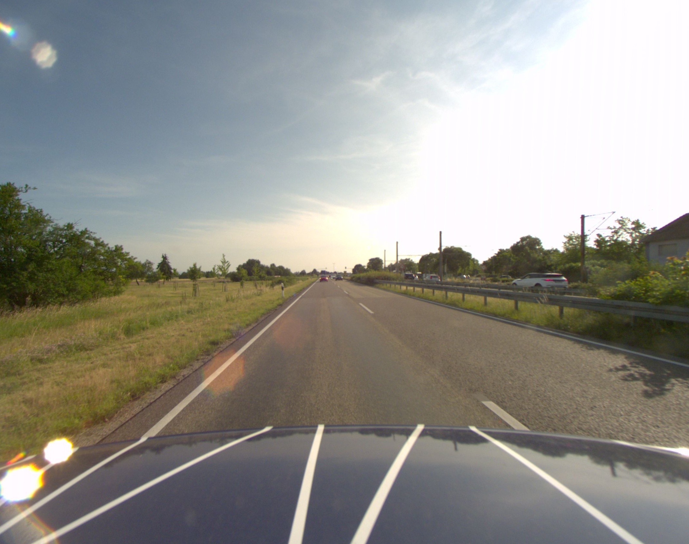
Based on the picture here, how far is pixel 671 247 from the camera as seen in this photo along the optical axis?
38.7 m

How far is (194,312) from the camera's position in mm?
15191

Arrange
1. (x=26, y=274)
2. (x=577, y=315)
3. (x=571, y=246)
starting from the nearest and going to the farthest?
1. (x=577, y=315)
2. (x=26, y=274)
3. (x=571, y=246)

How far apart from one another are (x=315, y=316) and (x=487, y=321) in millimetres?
6077

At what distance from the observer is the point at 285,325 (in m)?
9.74

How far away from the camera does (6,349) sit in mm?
8708

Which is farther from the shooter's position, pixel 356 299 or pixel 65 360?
pixel 356 299

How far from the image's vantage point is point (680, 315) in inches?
230

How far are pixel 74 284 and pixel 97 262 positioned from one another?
5365 mm

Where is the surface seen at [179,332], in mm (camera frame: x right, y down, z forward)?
(-5407, 1993, 9184)

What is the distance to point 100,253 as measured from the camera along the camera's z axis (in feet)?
66.0

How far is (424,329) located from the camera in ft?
28.9

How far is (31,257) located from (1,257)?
114 cm

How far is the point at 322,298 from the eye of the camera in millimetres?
19869

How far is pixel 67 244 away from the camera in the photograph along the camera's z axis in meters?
16.2

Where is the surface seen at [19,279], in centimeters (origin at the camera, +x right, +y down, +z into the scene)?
(-1672, 40, 1383)

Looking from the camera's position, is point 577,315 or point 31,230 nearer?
point 577,315

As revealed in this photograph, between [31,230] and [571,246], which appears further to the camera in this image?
[571,246]

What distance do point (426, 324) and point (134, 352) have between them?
803 centimetres

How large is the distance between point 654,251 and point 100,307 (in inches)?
2283

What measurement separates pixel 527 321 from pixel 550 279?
15.6 m

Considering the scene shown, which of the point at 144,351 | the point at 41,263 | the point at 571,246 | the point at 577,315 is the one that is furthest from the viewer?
the point at 571,246

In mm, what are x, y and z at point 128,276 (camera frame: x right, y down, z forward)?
(-17110, 350, 21955)
